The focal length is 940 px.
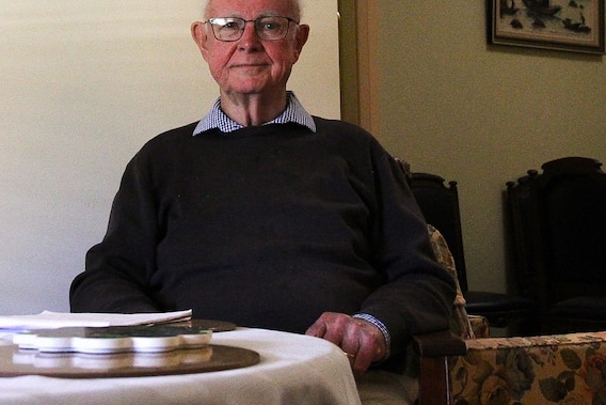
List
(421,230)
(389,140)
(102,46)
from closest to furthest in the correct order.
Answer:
(421,230)
(102,46)
(389,140)

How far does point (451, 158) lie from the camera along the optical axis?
483 centimetres

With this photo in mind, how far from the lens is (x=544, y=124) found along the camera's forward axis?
16.9 ft

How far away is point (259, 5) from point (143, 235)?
0.60 meters

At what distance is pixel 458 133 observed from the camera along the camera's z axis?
4856mm

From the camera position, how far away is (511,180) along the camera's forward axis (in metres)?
5.05

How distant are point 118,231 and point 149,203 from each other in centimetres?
9

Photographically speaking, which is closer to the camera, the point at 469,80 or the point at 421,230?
the point at 421,230

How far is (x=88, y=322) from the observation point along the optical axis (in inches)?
48.5

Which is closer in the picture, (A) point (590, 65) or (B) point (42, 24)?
(B) point (42, 24)

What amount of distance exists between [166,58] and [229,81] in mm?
331

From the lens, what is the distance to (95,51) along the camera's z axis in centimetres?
230

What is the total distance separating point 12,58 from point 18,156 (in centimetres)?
24

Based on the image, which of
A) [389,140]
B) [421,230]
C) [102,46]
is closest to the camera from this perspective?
[421,230]

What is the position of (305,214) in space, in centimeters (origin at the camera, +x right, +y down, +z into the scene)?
(1, 2, 189)

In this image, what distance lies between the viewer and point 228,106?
213cm

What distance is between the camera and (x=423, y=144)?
15.5 ft

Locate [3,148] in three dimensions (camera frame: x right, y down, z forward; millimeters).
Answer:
(-716, -130, 2206)

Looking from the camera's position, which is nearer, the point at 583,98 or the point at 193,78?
the point at 193,78

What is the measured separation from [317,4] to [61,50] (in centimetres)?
71

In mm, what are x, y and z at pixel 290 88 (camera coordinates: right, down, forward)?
(-33, -308, 2524)

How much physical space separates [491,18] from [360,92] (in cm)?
123

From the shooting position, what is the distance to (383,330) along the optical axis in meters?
1.63
